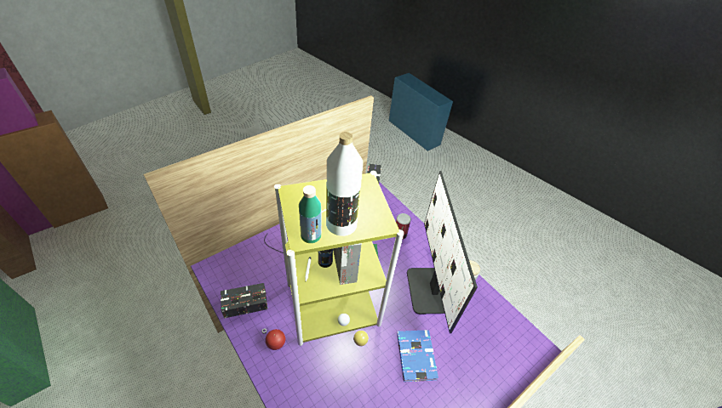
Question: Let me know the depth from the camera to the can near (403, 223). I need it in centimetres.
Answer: 172 centimeters

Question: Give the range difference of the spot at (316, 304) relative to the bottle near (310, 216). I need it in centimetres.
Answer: 57 centimeters

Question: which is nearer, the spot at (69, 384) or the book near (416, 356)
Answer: The book near (416, 356)

